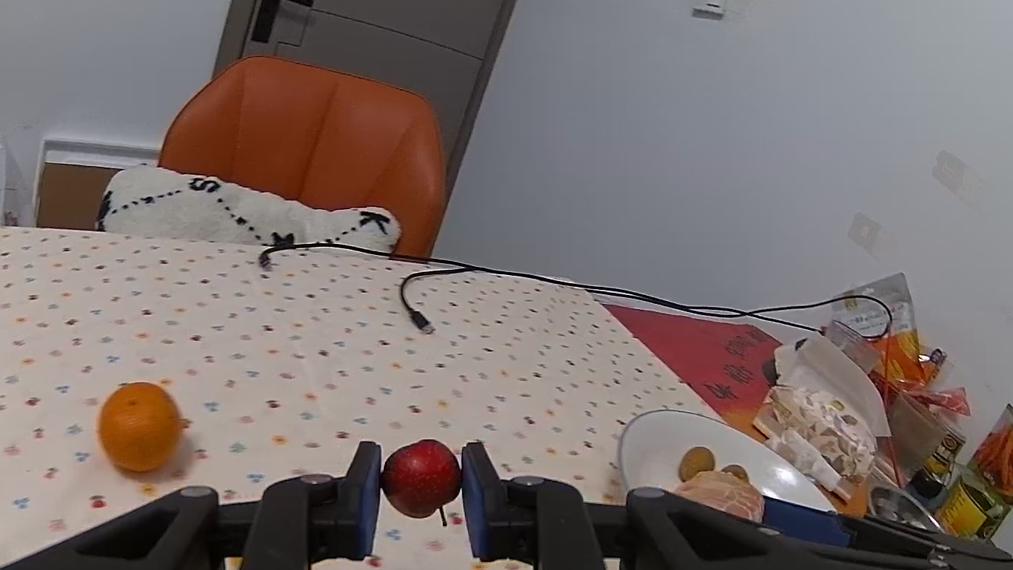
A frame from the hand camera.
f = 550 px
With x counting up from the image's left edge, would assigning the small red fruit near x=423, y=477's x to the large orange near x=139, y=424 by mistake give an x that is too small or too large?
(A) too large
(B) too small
A
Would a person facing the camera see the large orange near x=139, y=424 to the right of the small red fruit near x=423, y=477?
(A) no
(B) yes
B
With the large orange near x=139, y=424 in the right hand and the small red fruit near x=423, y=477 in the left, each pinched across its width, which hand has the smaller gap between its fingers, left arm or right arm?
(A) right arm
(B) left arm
B
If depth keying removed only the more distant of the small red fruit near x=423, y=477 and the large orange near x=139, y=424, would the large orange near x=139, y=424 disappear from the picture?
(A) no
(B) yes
B
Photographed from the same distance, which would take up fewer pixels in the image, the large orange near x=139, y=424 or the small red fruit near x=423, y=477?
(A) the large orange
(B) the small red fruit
B
